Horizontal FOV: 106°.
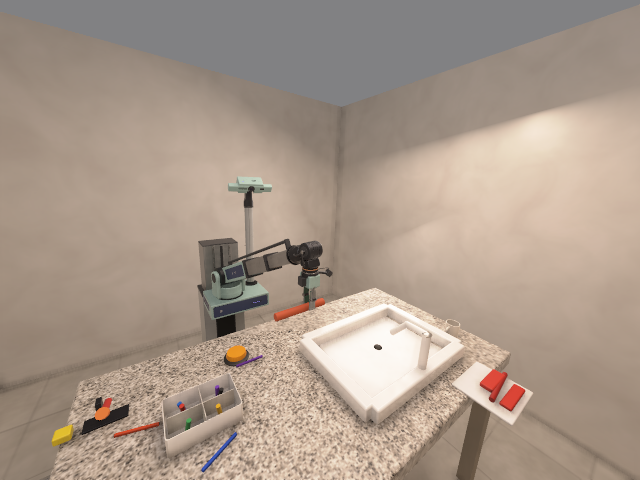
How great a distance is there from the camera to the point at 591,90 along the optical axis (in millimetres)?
1406

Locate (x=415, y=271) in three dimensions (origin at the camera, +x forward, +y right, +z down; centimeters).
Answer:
(247.7, 98.2, 32.4)

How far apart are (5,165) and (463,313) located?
3.635m

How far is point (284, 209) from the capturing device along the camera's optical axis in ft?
9.644

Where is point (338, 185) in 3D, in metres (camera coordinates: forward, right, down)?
(3.315, 0.255, -0.750)

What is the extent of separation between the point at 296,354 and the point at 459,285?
5.519ft

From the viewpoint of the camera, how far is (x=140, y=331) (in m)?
2.319

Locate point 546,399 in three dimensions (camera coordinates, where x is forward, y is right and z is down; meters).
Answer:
(1.722, 1.619, 1.140)

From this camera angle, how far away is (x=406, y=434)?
31.02 inches

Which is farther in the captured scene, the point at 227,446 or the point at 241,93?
the point at 241,93

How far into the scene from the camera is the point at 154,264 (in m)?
2.269

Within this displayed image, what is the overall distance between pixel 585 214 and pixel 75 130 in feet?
11.566

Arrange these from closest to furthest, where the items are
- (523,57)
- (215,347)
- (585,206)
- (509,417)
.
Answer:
(509,417)
(215,347)
(585,206)
(523,57)

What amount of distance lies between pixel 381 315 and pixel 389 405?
650 mm

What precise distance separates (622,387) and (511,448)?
0.744 m

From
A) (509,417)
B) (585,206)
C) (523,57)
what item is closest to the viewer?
(509,417)

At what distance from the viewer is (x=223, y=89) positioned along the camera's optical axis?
7.531ft

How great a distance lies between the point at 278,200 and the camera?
2868 mm

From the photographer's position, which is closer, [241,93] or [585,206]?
[585,206]

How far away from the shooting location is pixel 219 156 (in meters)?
2.397

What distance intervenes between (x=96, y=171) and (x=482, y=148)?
119.83 inches

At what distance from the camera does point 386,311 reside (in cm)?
147.9

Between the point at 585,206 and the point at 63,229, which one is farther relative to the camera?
the point at 63,229
